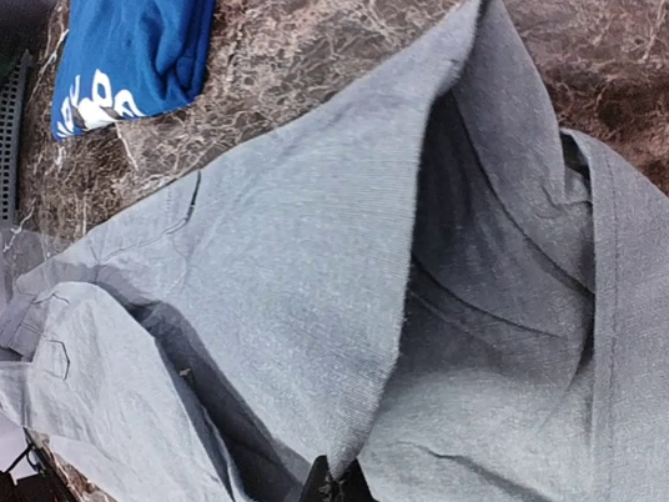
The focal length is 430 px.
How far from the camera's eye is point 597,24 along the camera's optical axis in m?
0.104

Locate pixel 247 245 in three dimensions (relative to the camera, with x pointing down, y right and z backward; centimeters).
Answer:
(-0.2, -3.7, -18.1)

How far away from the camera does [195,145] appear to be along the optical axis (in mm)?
224

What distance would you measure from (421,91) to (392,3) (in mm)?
49

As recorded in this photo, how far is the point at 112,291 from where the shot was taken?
26.6cm

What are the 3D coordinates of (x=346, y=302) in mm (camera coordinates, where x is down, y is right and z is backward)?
(17, 4, -140)

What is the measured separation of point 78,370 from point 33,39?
526 millimetres

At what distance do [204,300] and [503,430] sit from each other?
14.7cm

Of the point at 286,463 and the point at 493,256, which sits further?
the point at 286,463

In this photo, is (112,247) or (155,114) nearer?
(155,114)

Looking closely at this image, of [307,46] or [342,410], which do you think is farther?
[307,46]

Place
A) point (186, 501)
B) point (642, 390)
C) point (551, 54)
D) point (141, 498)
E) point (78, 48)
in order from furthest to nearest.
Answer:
point (141, 498)
point (78, 48)
point (186, 501)
point (551, 54)
point (642, 390)

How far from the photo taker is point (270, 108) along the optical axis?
188 mm

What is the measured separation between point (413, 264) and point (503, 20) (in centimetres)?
8.6

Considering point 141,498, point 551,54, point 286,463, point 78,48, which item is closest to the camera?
point 551,54

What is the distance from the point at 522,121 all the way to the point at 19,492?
78.6cm

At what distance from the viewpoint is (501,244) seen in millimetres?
117

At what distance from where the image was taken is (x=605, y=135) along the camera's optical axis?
0.353ft

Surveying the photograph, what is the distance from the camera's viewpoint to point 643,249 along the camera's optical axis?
0.086 m

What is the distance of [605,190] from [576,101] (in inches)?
1.54

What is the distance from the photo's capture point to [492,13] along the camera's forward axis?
4.72 inches

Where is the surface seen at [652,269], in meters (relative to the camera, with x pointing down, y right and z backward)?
(0.004, 0.078, -0.085)

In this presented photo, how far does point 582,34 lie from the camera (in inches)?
4.25
